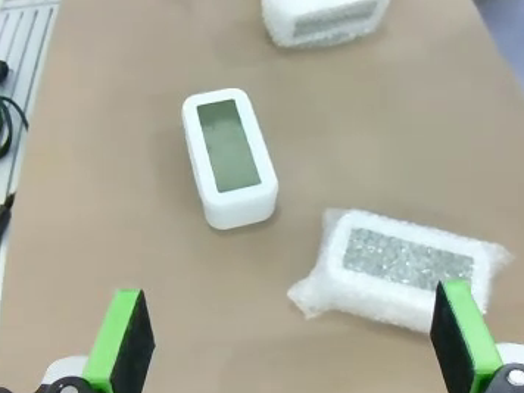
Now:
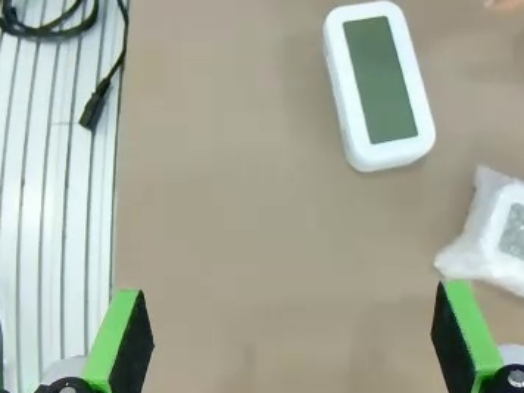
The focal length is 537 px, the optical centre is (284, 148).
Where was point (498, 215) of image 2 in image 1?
[341, 240]
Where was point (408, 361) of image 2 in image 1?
out of view
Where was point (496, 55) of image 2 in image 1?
[339, 131]
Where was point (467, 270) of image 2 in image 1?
[316, 293]
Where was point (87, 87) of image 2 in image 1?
out of view
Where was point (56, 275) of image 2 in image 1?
out of view
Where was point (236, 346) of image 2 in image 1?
hidden
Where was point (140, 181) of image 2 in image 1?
[27, 248]
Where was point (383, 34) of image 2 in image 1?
[229, 112]
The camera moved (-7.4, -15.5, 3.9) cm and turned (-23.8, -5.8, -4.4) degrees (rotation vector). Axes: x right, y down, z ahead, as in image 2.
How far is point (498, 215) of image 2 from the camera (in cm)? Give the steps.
In image 1: (341, 240)
Lens distortion: too large to triangulate
Depth ≈ 39.0 cm
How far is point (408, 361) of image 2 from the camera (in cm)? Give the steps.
In image 1: out of view, so can't triangulate
Depth ≈ 41.8 cm
